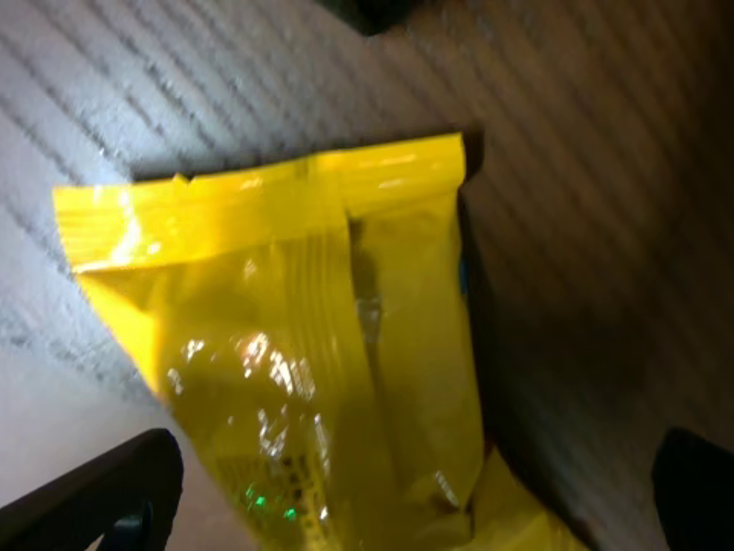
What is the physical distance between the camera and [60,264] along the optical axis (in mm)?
97

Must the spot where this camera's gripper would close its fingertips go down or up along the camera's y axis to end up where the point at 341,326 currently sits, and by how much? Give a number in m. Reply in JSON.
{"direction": "up", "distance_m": 0.026}

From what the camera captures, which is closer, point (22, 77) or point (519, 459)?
point (22, 77)

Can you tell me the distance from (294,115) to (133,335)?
0.152 feet

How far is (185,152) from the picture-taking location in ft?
0.287

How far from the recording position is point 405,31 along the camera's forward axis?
3.09 inches

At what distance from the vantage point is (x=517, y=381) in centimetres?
10.1

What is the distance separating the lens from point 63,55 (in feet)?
0.272

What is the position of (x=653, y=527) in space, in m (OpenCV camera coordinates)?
(0.069, 0.061, 0.113)

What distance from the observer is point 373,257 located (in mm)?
88

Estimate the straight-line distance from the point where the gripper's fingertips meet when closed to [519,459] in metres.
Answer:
0.030

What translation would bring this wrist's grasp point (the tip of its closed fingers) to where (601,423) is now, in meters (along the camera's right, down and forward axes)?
(0.043, -0.003, 0.009)

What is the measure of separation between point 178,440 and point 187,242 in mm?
48

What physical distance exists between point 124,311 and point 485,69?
0.073 meters

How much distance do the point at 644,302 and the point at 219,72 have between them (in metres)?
0.088

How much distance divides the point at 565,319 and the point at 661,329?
0.065 feet

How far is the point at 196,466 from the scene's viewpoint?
0.371 ft

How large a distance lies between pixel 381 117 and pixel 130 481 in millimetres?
74

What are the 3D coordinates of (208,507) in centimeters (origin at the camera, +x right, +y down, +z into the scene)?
(-3.6, 5.3, 11.7)

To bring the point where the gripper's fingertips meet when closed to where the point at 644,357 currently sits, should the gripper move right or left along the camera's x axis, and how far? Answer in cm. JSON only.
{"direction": "right", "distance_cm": 4.9}

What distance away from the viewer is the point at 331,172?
0.085m

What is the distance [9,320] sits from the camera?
4.01 inches

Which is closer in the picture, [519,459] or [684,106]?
[684,106]

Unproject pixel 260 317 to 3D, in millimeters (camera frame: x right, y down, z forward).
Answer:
(-18, 7, 86)
